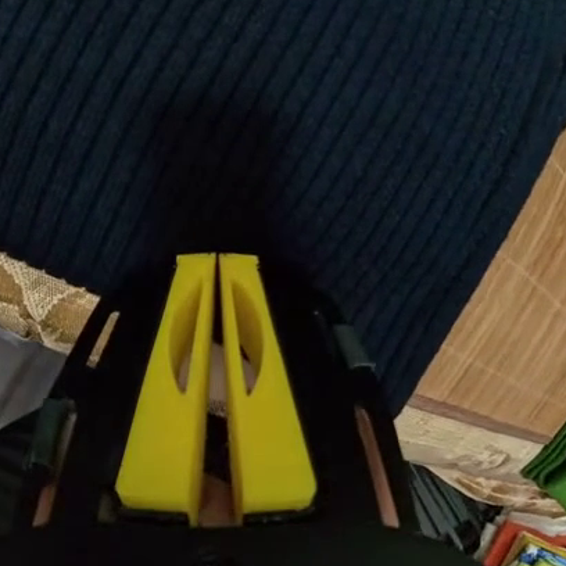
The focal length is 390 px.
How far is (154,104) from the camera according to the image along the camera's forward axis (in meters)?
0.128

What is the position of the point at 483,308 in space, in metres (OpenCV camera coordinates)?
(0.141, 0.018, 0.256)

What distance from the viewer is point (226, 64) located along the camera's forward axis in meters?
0.131

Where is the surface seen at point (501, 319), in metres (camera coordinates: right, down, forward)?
(0.162, 0.027, 0.267)

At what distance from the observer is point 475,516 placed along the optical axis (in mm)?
610

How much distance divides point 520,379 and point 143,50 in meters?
0.362

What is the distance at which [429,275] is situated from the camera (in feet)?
0.615

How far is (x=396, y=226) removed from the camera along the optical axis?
0.175m

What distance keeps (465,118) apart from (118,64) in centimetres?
15.2

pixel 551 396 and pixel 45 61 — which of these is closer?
pixel 45 61

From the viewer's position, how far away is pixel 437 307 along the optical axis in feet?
0.634

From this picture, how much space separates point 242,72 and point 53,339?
173 millimetres

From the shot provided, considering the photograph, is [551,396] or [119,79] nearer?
[119,79]

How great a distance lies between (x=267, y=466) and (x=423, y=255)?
144mm

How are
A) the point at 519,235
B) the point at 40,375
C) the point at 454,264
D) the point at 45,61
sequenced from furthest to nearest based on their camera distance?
the point at 40,375, the point at 519,235, the point at 454,264, the point at 45,61

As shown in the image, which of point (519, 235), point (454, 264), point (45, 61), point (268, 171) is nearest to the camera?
point (45, 61)

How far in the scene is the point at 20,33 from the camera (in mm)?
100

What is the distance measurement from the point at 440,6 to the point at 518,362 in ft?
0.889

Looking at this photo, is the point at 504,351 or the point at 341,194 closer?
the point at 341,194

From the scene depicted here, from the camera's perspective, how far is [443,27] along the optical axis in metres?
0.149

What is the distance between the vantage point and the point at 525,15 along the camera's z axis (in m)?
0.155

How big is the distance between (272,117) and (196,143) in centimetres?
3.2

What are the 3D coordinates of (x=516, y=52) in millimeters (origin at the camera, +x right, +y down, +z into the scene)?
(124, -114, 160)
